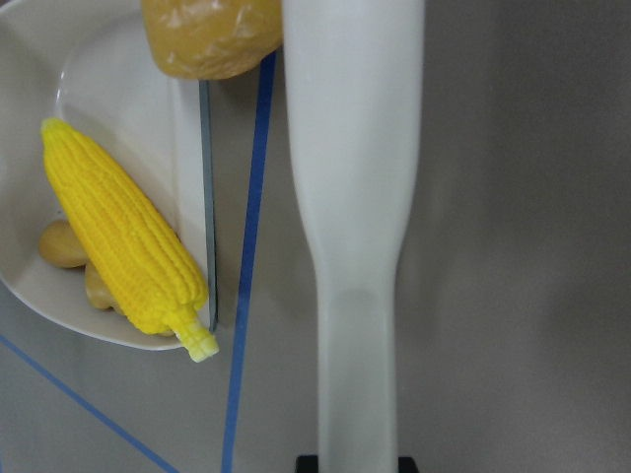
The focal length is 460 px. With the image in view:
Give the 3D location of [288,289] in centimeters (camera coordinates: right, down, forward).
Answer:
(-1.7, 3.3, 27.8)

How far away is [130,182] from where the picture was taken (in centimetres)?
29.8

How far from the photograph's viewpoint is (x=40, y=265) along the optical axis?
33.6cm

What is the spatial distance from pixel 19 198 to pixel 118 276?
0.136 m

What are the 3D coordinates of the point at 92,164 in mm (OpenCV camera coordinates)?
(-144, -46, 292)

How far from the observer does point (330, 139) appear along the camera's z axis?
118 mm

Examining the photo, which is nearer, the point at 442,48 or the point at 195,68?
the point at 442,48

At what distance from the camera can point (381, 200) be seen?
4.71 inches

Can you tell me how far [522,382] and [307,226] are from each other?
5.94 inches

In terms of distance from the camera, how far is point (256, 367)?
307 millimetres

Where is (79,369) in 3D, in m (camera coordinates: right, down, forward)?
(-0.229, 0.130, 0.440)

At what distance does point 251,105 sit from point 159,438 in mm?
297

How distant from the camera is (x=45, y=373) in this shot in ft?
1.585

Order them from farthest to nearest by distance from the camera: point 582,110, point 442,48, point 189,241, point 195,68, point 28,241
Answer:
point 28,241, point 189,241, point 195,68, point 442,48, point 582,110

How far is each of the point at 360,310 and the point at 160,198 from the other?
0.730 feet

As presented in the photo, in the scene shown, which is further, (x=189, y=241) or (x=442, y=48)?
(x=189, y=241)

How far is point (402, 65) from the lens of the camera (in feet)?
0.377

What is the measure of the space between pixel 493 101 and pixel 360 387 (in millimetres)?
136

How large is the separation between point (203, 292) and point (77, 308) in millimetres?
113

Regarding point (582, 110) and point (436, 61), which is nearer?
point (582, 110)

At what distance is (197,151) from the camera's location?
0.929 feet

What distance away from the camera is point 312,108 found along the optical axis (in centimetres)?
11.9

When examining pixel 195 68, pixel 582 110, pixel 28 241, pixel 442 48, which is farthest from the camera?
pixel 28 241
